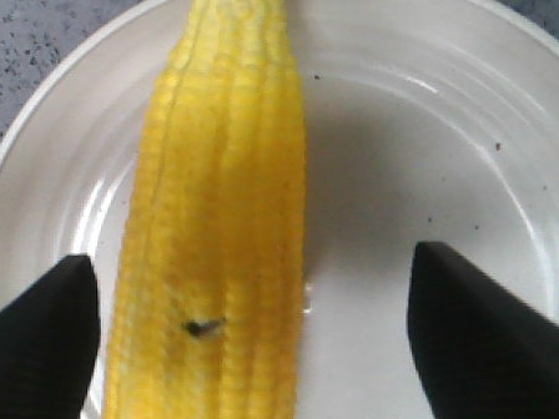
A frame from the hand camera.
Operator: How would you describe where the white plate is, relative to the fingers, on all three gripper axes?
Robot: 2.4 in to the right, 0.3 in up and 2.5 in forward, relative to the hand.
